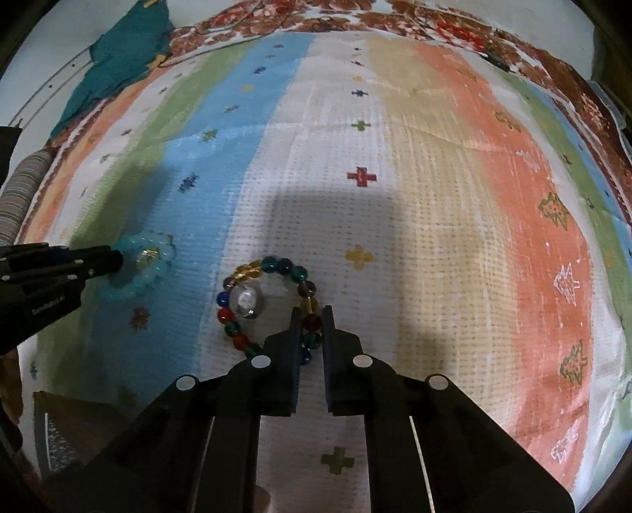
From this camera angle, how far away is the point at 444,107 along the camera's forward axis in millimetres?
201

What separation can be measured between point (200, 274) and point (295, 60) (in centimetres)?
33.8

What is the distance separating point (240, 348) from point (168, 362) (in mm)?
53

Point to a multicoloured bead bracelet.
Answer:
(273, 268)

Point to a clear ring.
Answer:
(245, 300)

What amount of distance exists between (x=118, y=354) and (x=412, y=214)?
8.94 inches

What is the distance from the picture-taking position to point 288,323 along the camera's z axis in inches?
4.96

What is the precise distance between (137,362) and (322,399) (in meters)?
0.124

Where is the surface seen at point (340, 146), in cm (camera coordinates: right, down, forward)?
(1.9, -8.7, 17.5)

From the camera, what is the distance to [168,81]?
309mm

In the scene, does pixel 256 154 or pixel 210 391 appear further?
pixel 256 154

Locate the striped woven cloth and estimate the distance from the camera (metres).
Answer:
[395, 217], 0.146 metres

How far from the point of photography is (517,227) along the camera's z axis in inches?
5.42

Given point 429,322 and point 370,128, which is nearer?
point 429,322

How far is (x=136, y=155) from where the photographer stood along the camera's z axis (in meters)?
0.211

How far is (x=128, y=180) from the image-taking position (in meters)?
0.193

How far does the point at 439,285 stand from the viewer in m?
0.126

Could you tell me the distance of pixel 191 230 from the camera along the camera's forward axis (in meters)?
0.158

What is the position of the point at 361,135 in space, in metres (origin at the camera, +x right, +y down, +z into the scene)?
(0.037, -0.101, 0.178)

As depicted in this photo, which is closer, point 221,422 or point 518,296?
point 221,422
